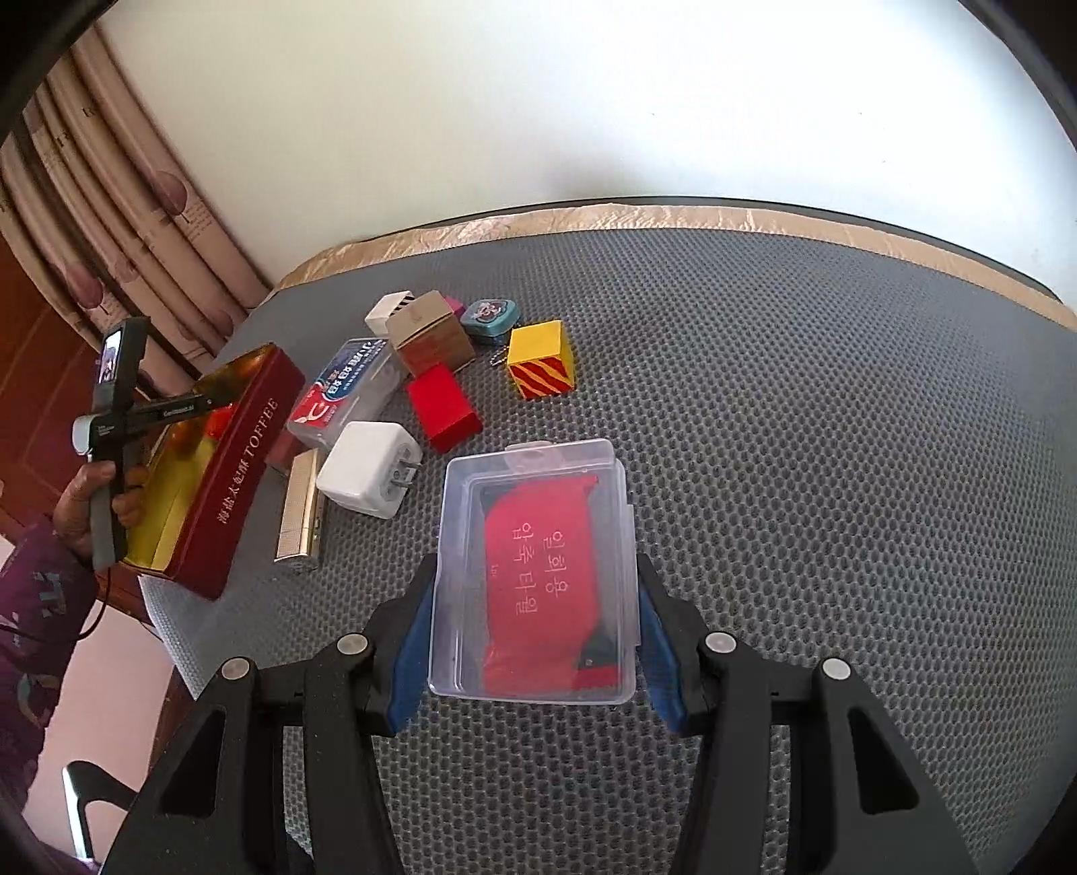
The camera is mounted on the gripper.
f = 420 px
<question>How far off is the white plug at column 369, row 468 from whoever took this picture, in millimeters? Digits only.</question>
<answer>200</answer>
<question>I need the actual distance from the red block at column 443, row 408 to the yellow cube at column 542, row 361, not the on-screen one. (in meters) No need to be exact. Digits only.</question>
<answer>0.06</answer>
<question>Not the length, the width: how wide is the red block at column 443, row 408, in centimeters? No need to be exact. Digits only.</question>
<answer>3</answer>
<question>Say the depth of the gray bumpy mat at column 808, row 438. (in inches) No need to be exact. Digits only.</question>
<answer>6</answer>
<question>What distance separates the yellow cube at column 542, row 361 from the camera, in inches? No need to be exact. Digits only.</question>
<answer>8</answer>
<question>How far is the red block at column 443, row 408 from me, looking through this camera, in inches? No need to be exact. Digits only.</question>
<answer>9</answer>
